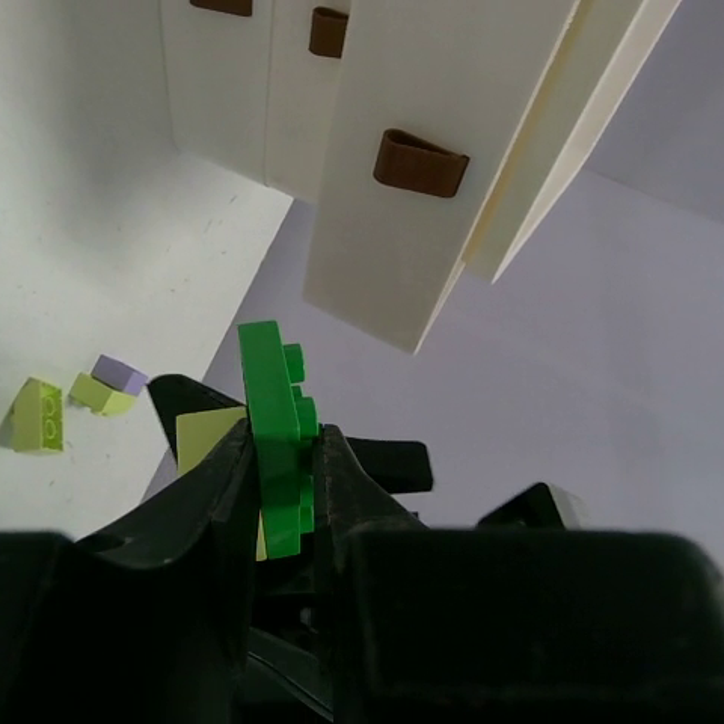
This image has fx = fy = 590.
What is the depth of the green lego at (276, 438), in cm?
13.1
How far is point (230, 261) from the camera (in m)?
0.640
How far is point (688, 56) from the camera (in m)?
0.534
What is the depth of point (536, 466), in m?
0.722
